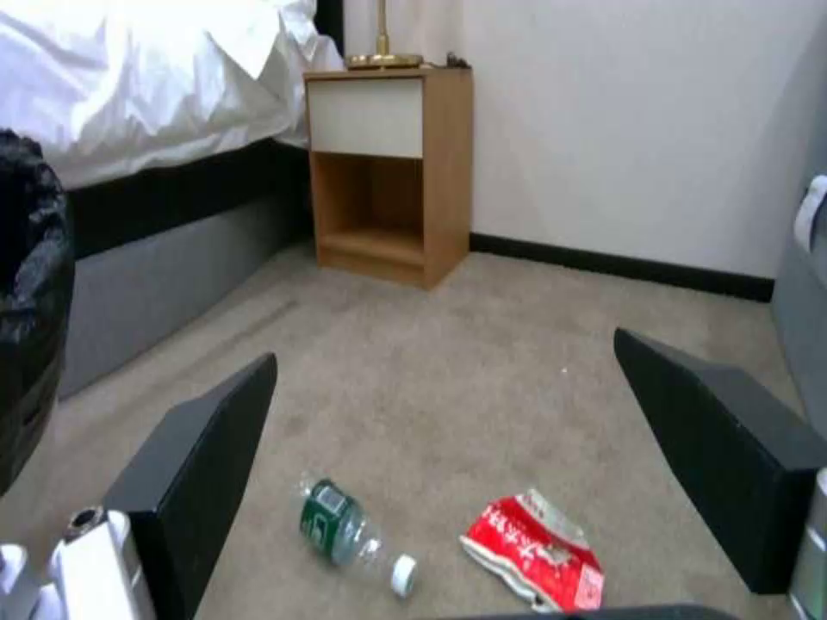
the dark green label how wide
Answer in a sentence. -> It measures about 5.2 cm.
